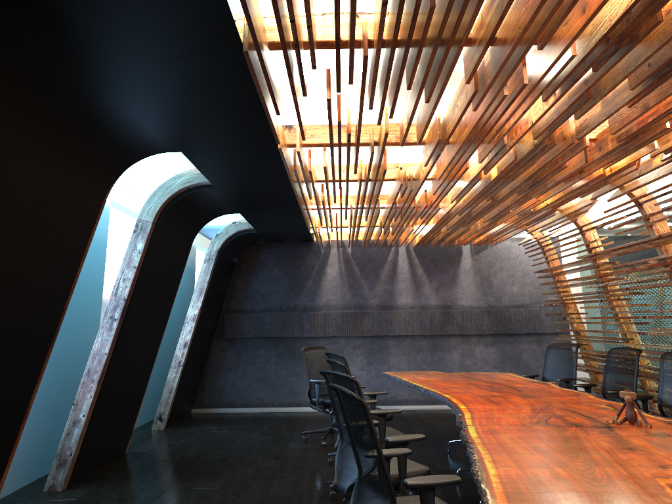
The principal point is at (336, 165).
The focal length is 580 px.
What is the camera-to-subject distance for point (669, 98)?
3850 millimetres

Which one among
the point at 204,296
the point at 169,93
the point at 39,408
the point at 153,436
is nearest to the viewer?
the point at 169,93

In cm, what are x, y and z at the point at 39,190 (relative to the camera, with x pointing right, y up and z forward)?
(-206, -17, 399)

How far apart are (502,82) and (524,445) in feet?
7.27

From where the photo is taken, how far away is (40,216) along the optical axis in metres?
4.08

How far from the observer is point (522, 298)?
35.7 ft

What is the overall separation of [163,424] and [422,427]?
3958mm

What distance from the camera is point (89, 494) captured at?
551 cm

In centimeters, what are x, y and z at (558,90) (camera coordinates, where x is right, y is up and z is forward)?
(140, 48, 362)

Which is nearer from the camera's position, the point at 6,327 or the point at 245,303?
the point at 6,327

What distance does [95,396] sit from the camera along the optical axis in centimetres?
589

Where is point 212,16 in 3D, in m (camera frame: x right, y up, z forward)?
(-0.61, 0.74, 2.88)

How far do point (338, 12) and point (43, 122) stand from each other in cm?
226

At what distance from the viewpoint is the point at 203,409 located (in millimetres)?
10418

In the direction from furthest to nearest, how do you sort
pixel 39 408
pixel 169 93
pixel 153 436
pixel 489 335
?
pixel 489 335
pixel 153 436
pixel 39 408
pixel 169 93

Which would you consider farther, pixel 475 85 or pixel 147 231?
pixel 147 231

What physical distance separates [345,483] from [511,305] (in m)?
7.64

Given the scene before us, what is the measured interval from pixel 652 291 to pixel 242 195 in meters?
6.09

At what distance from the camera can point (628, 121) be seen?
4121mm

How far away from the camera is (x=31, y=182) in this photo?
3881 millimetres

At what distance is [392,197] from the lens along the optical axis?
6792 millimetres

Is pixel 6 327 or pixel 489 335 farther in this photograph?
pixel 489 335

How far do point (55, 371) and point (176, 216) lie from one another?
7.10 feet
